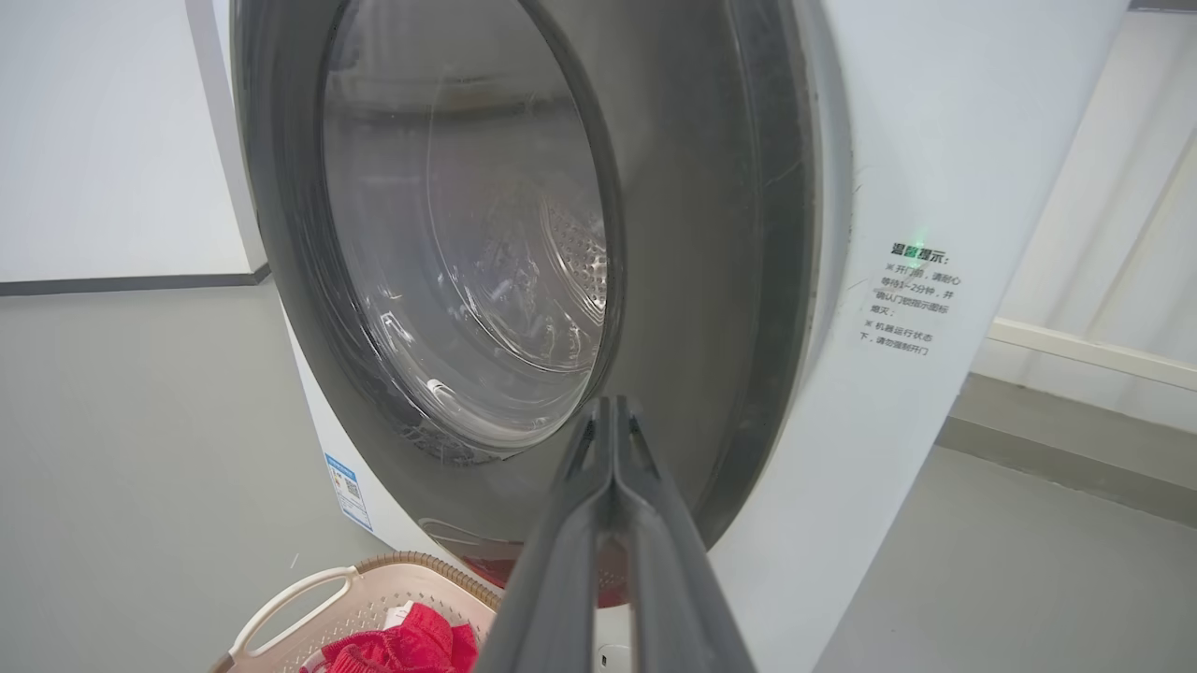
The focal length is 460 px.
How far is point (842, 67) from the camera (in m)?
0.180
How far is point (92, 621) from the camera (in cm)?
50.0
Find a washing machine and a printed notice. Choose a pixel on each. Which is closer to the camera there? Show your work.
Washing machine: at (754, 188), depth ≈ 13.3 cm
Printed notice: at (912, 297), depth ≈ 19.5 cm
Comparison: 13.3 < 19.5
Answer: washing machine
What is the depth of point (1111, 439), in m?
0.839
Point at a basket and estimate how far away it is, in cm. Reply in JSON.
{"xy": [388, 580], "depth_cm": 45.8}
